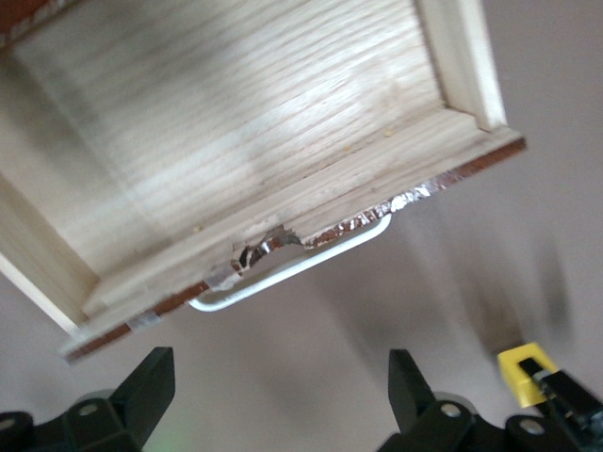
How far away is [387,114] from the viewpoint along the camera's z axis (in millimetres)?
291

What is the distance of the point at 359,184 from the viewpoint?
240 mm

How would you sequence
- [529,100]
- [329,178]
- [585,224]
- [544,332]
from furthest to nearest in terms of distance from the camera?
1. [544,332]
2. [585,224]
3. [529,100]
4. [329,178]

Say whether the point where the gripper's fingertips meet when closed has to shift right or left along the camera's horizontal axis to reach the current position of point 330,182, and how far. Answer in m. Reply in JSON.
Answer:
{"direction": "right", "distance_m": 0.029}

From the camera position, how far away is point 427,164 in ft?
0.709

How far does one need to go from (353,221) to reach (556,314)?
43.6 cm

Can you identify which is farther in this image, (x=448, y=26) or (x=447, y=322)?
(x=447, y=322)

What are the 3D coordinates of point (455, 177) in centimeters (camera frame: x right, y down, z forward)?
(8.4, -2.9, 20.2)

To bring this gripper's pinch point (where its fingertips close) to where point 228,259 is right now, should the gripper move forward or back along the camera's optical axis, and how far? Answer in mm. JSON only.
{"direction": "forward", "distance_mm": 80}

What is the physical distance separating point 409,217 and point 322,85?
19.9 centimetres

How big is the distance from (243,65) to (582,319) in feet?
1.774

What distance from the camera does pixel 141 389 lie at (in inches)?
4.82

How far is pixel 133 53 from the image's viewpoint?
0.286 meters

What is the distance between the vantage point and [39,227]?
1.024ft

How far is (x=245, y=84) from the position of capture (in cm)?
29.5

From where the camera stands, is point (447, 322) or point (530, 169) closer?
point (530, 169)

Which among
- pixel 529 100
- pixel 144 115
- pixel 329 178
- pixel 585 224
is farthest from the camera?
pixel 585 224

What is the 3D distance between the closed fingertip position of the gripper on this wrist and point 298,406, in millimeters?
416

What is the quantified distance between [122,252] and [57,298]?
67 millimetres

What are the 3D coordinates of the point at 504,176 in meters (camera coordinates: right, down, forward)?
(0.226, -0.060, 0.410)

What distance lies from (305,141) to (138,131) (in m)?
0.141

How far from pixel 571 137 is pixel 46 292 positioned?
1.721 ft

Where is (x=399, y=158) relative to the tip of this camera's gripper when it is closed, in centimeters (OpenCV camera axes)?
(7.3, -11.0, 7.7)

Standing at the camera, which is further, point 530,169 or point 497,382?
point 497,382

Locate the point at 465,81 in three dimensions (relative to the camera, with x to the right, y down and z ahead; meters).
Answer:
(0.101, -0.093, 0.227)

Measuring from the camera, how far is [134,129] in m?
0.305

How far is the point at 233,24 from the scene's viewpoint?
0.283 m
